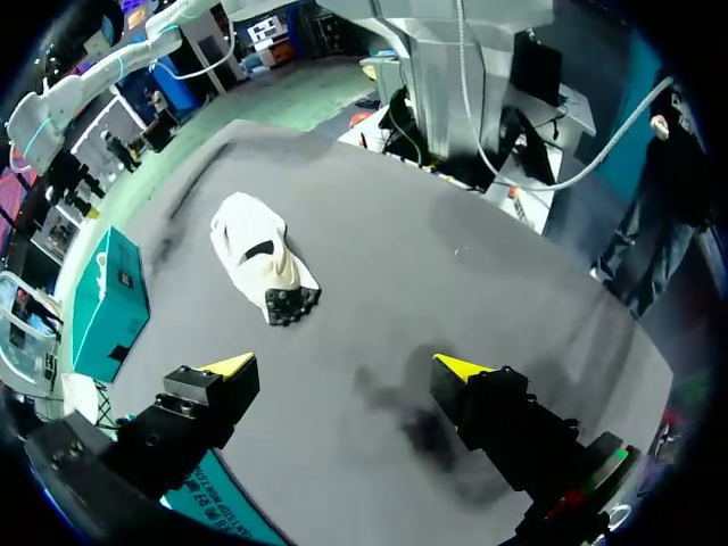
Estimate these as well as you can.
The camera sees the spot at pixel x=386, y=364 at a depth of 0.284 meters.
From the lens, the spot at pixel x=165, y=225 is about 0.561 meters away.
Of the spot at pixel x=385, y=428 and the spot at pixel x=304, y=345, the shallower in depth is the spot at pixel x=385, y=428.
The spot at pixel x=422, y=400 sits 0.253 meters from the camera.
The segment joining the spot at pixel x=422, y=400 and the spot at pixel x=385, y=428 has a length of 0.057 meters.
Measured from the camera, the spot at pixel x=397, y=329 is 0.301 meters away.
